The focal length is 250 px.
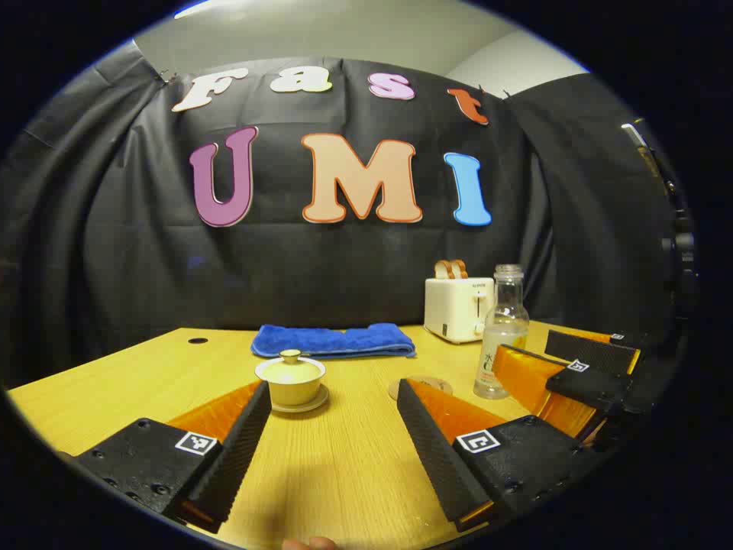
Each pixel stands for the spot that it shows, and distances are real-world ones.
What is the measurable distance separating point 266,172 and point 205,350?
1.847 ft

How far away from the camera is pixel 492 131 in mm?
755

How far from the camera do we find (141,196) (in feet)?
1.619

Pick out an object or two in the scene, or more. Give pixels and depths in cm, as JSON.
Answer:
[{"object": "teacup", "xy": [291, 386], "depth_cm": 22.7}]

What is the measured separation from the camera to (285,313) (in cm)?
64.0

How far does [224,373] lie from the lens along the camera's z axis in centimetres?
33.7

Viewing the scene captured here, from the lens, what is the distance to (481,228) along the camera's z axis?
729mm

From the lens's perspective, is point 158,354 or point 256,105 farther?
point 256,105

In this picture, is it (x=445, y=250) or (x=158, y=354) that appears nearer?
(x=158, y=354)

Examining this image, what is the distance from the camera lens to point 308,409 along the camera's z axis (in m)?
0.239

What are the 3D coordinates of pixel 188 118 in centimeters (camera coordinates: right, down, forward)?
(-61.3, -66.7, 52.9)

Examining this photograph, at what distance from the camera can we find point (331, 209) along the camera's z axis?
62.7cm

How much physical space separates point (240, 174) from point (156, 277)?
44.2 cm

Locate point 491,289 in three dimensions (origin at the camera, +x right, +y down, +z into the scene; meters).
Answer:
(0.279, 0.035, 0.492)

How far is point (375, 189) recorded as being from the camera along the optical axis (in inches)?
25.61

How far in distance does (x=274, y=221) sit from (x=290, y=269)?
0.155 m

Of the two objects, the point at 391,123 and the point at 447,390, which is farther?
the point at 391,123

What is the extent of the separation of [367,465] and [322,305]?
52.4 centimetres
